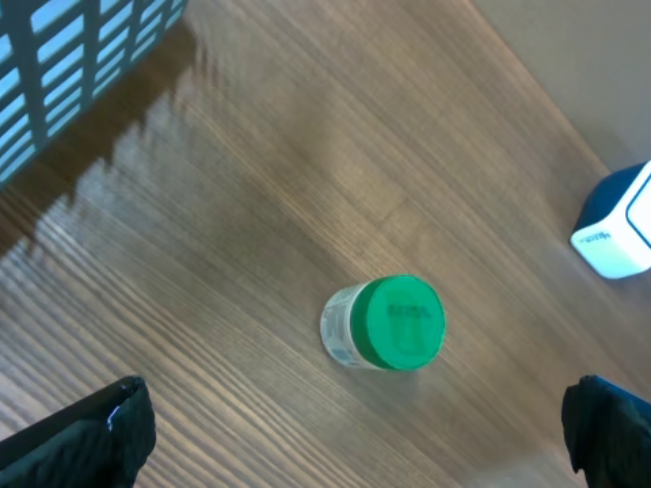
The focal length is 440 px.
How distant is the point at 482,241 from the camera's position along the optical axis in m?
0.455

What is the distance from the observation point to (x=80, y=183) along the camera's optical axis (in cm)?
32.0

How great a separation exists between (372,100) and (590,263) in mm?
338

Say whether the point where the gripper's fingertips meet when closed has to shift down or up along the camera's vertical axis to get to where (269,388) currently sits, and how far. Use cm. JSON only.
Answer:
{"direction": "down", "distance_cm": 7.6}

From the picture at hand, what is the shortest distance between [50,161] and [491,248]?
1.301 ft

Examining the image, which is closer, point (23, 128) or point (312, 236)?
point (23, 128)

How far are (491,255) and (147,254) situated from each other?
33.1 cm

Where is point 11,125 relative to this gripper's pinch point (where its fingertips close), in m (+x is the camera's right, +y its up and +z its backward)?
(-0.152, 0.089, -0.120)

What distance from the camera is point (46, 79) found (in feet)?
0.693

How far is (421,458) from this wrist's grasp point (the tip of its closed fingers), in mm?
328

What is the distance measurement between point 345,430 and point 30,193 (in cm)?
28.3

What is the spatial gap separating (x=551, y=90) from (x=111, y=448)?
623 millimetres

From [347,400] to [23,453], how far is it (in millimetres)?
317

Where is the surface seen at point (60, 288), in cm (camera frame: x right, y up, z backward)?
(-17.2, -2.9, -30.2)

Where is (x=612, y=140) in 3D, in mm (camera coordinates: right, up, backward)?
(381, 138, -549)

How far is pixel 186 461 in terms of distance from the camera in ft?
1.008

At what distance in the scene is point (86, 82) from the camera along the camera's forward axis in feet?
0.841

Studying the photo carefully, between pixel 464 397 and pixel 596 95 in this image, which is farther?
pixel 596 95

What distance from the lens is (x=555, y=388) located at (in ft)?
1.489

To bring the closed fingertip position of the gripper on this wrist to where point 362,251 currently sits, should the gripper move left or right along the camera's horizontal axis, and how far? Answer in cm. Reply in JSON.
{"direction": "right", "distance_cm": 2.6}

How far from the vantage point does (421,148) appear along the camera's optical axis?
44.9 centimetres

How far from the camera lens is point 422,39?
484mm

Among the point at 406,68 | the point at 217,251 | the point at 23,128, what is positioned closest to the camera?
the point at 23,128

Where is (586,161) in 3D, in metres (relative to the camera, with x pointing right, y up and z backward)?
(0.352, 0.111, -0.561)

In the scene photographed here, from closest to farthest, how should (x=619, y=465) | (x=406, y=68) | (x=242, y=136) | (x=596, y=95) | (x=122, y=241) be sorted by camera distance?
(x=619, y=465), (x=122, y=241), (x=242, y=136), (x=406, y=68), (x=596, y=95)

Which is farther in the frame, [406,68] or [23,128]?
[406,68]

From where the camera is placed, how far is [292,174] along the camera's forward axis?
385 millimetres
